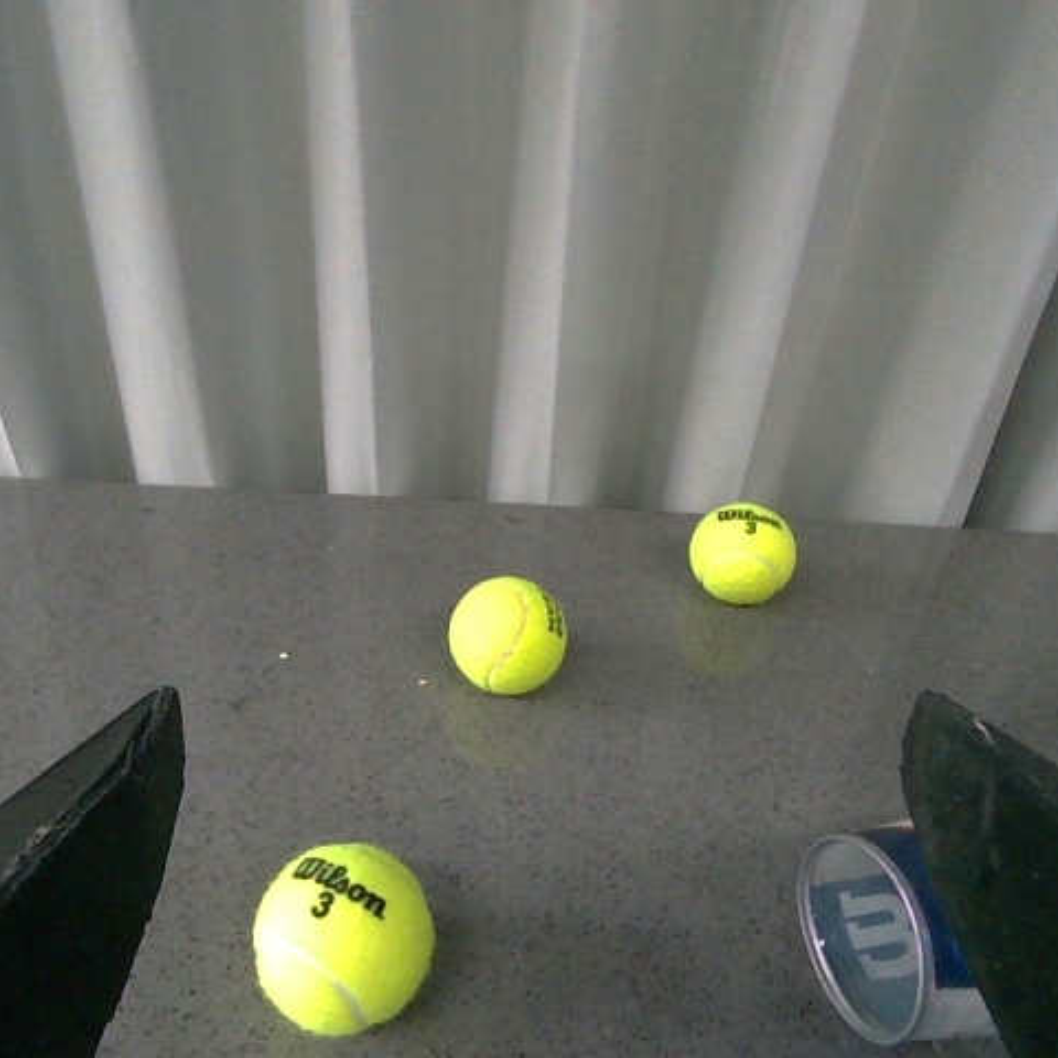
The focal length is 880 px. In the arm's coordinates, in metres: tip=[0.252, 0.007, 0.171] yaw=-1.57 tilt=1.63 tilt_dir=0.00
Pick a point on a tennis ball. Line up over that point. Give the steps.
Tennis ball: pixel (347, 935)
Spot straight below the gripper: below the image
Offset right in the image ≈ -0.041 m
Offset up in the image ≈ 0.135 m
Image right, in the arm's axes = (cos(yaw), sin(yaw)) = (cos(-1.57), sin(-1.57)) = (0.001, -1.000)
Image up, in the arm's axes = (-sin(yaw), cos(yaw)) = (1.000, 0.001)
Move = offset right × image right + offset up × image up = -0.041 × (0.001, -1.000) + 0.135 × (1.000, 0.001) = (0.135, 0.041) m
Target = tip + move = (0.252, 0.007) + (0.135, 0.041) = (0.387, 0.048) m
Length of the move = √(0.135² + 0.041²) = 0.141 m
Lined up before moving (within 0.02 m)? 0.141 ≥ 0.02, so no
